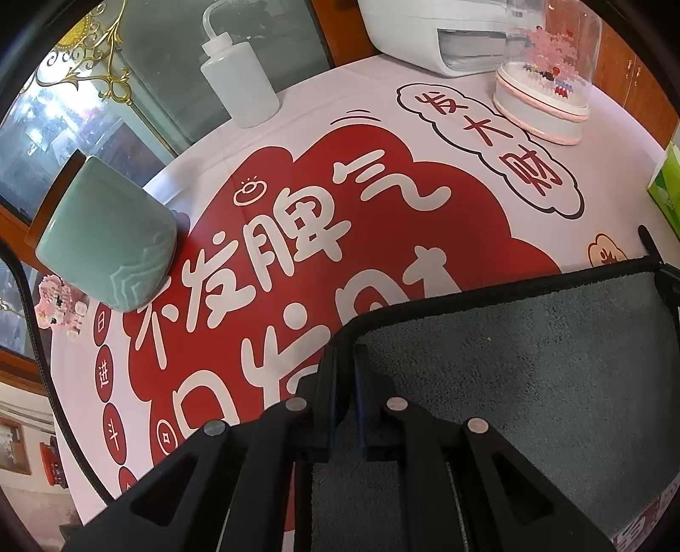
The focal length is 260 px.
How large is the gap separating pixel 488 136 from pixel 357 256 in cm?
16.3

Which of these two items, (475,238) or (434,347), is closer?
(434,347)

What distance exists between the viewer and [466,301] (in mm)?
120

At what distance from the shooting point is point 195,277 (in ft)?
0.624

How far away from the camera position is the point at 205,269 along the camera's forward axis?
189 mm

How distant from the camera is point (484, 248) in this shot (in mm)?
139

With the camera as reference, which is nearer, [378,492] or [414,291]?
[378,492]

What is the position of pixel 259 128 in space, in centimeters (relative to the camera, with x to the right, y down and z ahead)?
(-9.2, -18.6, 25.6)

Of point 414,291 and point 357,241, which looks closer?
point 414,291

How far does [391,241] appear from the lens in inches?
6.16

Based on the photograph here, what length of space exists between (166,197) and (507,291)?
35.1 centimetres

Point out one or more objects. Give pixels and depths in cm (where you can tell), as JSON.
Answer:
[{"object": "grey towel", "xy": [531, 374], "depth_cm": 9.6}, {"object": "red-and-white printed cloth", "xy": [297, 212], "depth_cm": 18.5}, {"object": "green ceramic cup", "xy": [106, 237]}, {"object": "white squeeze bottle", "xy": [238, 85], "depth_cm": 21.1}]

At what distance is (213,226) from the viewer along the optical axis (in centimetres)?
20.6

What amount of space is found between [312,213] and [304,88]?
240 mm

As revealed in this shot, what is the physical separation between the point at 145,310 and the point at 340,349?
19.7 cm

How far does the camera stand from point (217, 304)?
0.570ft

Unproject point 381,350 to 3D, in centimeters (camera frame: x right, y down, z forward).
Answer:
(2.0, 3.0, 12.2)

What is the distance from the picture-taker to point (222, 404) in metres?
0.144
